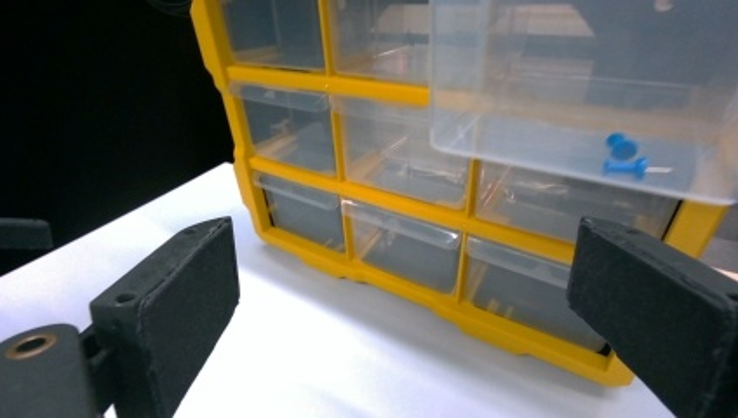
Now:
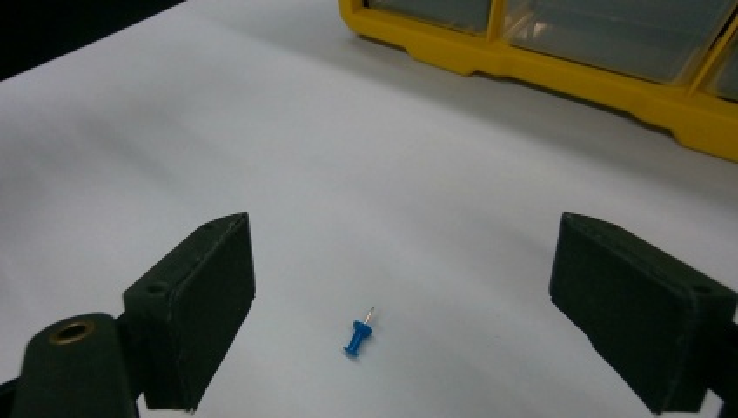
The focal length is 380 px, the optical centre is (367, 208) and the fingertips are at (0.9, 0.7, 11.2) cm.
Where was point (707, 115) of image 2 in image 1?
[470, 320]
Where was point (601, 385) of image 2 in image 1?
out of view
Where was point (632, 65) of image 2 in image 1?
[427, 282]
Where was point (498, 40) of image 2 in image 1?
[355, 258]
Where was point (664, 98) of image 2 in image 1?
[444, 305]
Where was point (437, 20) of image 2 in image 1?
[318, 240]
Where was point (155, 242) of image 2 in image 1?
out of view
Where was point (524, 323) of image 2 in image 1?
out of view
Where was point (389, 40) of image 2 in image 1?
[288, 251]
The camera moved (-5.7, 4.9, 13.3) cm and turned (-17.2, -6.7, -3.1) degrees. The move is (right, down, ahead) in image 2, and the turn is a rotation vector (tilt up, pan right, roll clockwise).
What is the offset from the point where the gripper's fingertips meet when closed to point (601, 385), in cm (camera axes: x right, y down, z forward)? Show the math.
Same point in image 1: out of view, so can't triangulate
Depth ~ 14.2 cm
Right of the camera = (x - centre x) * depth / focal length = (601 - 367) * 14.2 / 380 = 8.7 cm
Down from the camera = (y - centre y) * depth / focal length = (385 - 208) * 14.2 / 380 = 6.6 cm
Offset = (right, down, depth) - fingertips = (8.7, 6.6, 14.2) - (0.9, 0.7, 11.2) = (7.8, 5.9, 3.0) cm
Would closing now pinch that exact spot? no
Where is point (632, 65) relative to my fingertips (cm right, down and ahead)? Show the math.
Same point in image 1: (427, 282)
Lens distortion: small
Without the rotation = (427, 282) rotated by (17.2, 6.7, 3.1) degrees = (472, 172)
Shift in x = 472 - 632 = -160 px
Pixels from centre = 472 - 367 = 105 px
Depth = (focal length * move right - pixels from centre * move ahead) / shift = (380 * (-5.7) - 105 * 13.3) / (-160) = (-2166 - 1396.5) / (-160) = -3562.5 / (-160) = 22.3 cm
Right of the camera ~ 15.7 cm
Down from the camera ~ -8.5 cm
Offset = (right, down, depth) - fingertips = (15.7, -8.5, 22.3) - (0.9, 0.7, 11.2) = (14.8, -9.2, 11.1) cm
Would closing now pinch that exact spot? no
